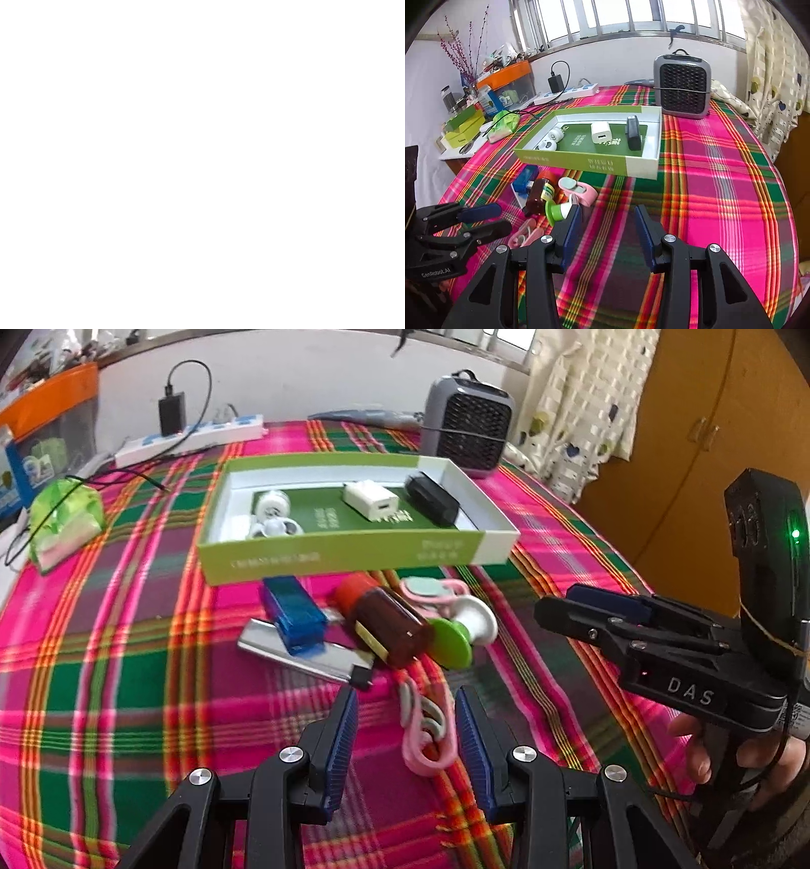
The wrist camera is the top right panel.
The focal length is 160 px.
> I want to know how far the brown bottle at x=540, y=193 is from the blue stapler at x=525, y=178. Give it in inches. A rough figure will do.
I get 2 in.
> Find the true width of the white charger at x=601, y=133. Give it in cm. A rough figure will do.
I'd say 3 cm.
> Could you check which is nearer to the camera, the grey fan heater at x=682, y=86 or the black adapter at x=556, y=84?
Going with the grey fan heater.
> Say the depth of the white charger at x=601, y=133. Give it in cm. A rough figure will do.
25 cm, roughly.
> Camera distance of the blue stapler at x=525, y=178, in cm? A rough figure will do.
Roughly 20 cm from the viewpoint.
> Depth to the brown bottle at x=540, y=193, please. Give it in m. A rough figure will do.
Approximately 0.16 m.
